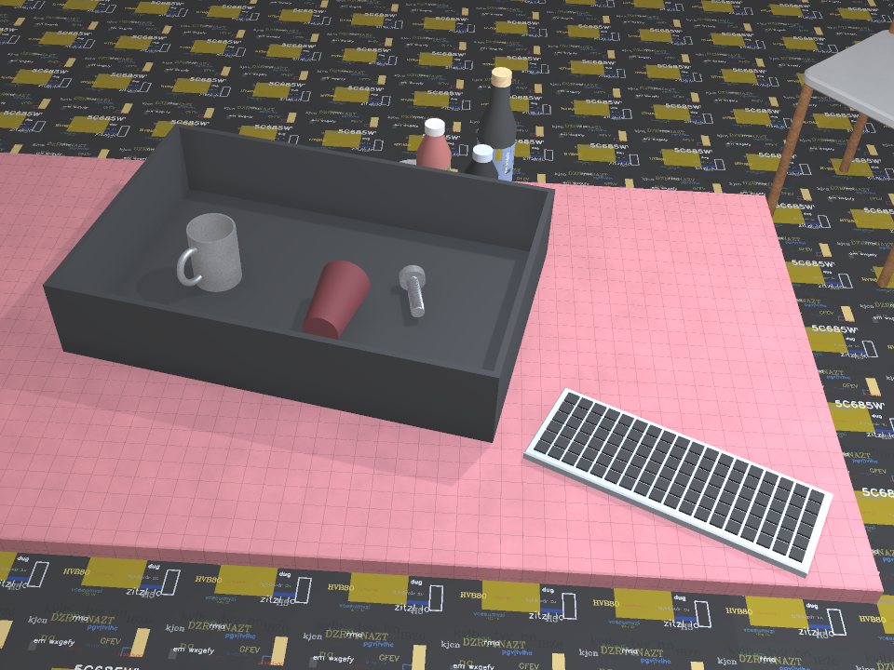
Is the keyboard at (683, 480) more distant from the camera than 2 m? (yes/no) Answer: no
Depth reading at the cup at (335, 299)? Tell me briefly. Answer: The scene depth at the cup at (335, 299) is 1.40 m.
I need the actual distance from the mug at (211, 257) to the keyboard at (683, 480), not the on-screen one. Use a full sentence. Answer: The actual distance between the mug at (211, 257) and the keyboard at (683, 480) is close to 0.71 m.
